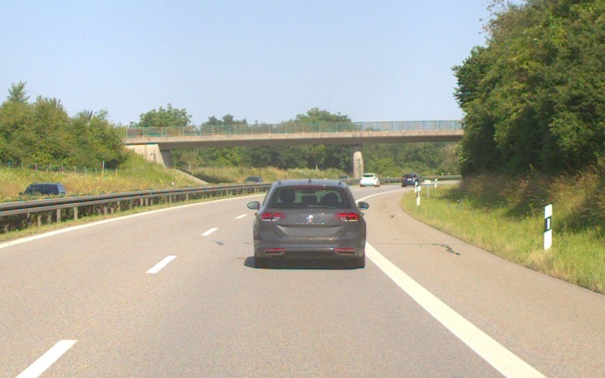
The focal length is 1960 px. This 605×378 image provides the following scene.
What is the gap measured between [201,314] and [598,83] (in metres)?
41.0

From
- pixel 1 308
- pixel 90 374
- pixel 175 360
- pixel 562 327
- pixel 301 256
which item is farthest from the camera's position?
pixel 301 256

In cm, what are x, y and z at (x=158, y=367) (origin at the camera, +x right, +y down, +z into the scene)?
(-110, 137, 1505)

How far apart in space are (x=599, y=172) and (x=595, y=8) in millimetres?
8871

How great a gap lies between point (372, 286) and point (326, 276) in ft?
7.66

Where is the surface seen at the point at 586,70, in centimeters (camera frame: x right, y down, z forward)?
(896, -370, 6204)

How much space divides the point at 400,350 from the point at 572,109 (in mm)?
49409

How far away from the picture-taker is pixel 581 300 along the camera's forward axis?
23.4 metres

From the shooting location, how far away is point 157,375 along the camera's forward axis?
14.4 m

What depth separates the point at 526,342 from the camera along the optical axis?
17651 millimetres

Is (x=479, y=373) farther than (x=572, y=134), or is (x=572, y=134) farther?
(x=572, y=134)

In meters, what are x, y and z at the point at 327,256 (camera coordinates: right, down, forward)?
(0.38, 1.00, 28.91)

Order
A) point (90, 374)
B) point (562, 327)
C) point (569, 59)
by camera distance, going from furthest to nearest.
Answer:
point (569, 59)
point (562, 327)
point (90, 374)

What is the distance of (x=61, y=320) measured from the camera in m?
19.2

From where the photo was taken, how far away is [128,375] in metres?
14.4

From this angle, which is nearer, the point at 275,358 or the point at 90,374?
the point at 90,374

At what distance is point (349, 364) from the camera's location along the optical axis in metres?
15.5

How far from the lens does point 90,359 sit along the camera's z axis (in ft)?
51.3

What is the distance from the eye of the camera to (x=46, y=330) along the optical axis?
18.4m

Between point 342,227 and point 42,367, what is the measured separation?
14.2m

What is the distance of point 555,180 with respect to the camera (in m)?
70.7

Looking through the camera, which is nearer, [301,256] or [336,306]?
[336,306]

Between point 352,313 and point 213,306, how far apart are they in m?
1.68
